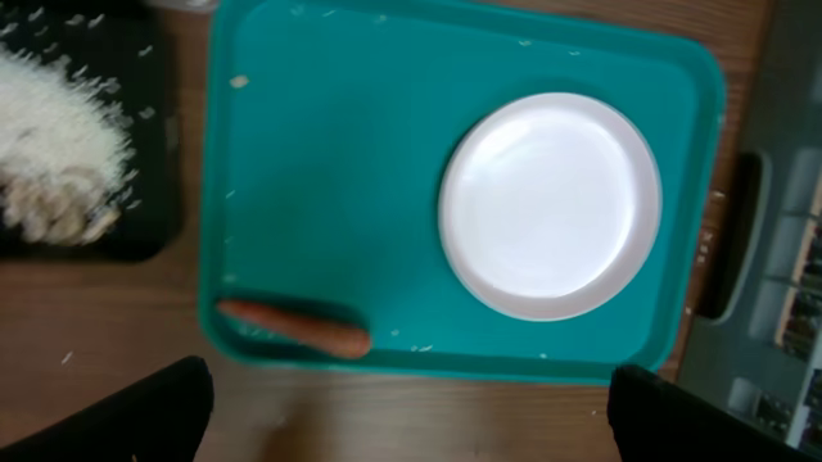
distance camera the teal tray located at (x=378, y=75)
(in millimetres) 328
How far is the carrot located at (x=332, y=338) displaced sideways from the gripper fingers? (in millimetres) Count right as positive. -64
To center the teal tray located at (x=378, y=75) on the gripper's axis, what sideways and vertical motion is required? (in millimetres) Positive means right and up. -27, 39
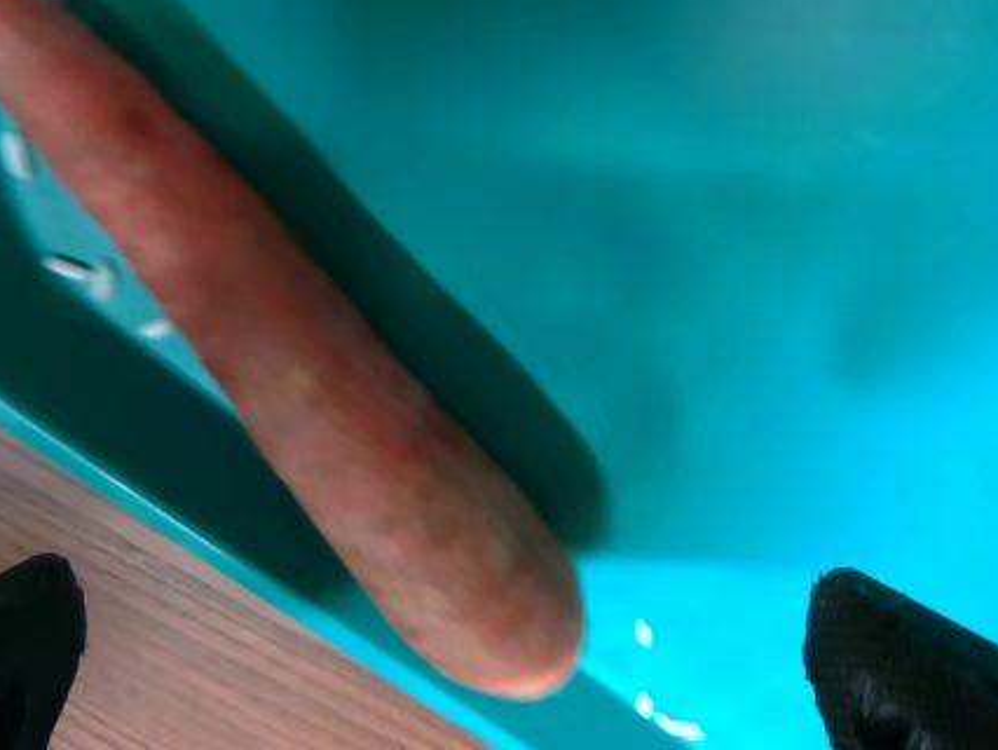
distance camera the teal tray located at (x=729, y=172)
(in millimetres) 102
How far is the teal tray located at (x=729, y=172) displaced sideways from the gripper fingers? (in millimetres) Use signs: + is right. 39
